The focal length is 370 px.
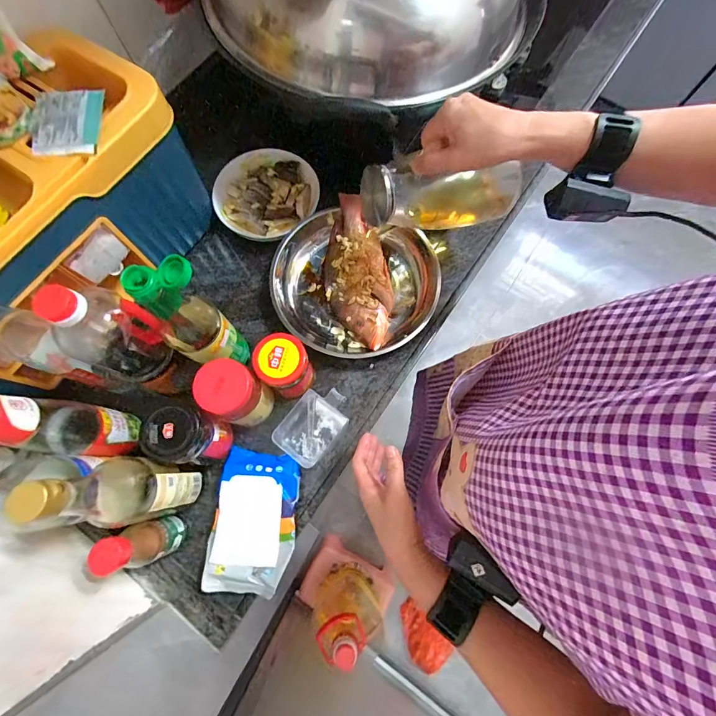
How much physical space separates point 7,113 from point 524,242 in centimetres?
169.8

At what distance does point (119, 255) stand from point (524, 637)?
0.604 metres

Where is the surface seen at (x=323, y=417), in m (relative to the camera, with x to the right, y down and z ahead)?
(-0.050, 0.086, 0.526)

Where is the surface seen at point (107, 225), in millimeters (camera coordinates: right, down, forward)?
(-308, -162, 449)

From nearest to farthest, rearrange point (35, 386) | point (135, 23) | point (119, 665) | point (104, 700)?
1. point (104, 700)
2. point (119, 665)
3. point (35, 386)
4. point (135, 23)

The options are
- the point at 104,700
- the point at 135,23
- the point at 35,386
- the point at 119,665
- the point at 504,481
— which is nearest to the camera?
the point at 504,481

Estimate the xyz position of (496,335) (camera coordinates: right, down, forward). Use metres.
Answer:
(0.562, -0.092, 1.485)

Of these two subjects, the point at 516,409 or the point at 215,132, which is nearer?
the point at 516,409

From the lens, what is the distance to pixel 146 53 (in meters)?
0.558

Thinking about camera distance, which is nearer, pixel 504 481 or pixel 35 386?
pixel 504 481

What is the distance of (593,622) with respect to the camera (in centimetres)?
18.8

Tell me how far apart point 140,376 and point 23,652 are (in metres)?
0.259

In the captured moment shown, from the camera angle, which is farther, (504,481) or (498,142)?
(498,142)

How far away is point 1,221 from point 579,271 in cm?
185.7

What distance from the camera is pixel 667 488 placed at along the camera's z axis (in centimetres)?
14.2

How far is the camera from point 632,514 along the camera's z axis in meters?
0.162

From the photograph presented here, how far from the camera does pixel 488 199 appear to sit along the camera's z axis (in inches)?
19.68

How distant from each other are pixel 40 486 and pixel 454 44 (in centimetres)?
63.0

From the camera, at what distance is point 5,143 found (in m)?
0.392

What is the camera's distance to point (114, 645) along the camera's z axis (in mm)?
331

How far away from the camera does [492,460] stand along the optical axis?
26.6 cm

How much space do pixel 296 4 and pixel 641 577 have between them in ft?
1.953

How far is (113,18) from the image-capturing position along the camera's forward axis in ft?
1.658
